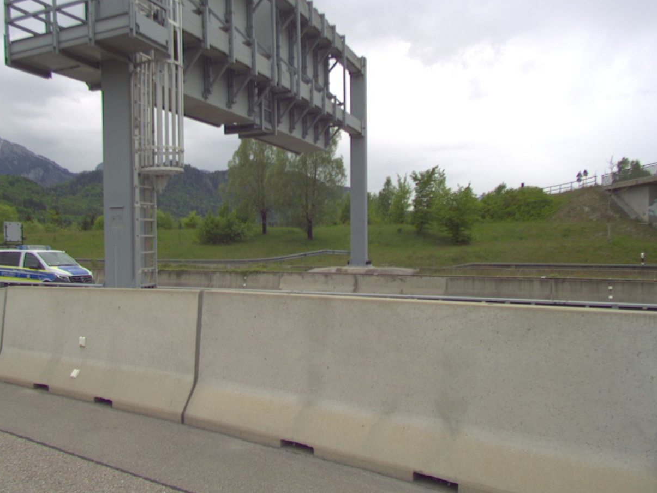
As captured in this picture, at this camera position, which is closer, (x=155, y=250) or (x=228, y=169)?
(x=155, y=250)

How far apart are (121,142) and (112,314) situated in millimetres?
4535

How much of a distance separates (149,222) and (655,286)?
55.9ft

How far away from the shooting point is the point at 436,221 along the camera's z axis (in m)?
52.5

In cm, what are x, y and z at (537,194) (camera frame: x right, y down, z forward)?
(2261, -550, 6319)

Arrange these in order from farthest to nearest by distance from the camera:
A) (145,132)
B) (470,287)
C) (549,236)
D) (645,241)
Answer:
(549,236)
(645,241)
(470,287)
(145,132)

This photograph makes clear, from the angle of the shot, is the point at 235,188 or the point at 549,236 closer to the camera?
the point at 549,236

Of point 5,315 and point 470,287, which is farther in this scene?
point 470,287

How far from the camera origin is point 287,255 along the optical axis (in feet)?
157

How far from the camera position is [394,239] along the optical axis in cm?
5324

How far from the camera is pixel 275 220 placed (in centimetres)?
5632

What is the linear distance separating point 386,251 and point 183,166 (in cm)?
3987

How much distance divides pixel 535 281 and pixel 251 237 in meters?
36.4

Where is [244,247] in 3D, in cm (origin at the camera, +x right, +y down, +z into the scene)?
(-816, 6, 5228)

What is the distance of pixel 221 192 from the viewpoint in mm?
57537

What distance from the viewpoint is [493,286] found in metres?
20.9

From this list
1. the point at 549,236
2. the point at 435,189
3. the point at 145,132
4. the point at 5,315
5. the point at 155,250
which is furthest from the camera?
the point at 435,189

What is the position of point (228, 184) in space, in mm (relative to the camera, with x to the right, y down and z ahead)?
(-10715, -6437, 57228)

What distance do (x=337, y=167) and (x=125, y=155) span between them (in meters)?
41.8

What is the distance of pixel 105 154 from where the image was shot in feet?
30.2

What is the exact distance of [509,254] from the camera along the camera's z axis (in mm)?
42976

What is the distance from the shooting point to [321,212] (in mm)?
51268

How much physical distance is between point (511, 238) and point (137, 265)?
49.6 metres
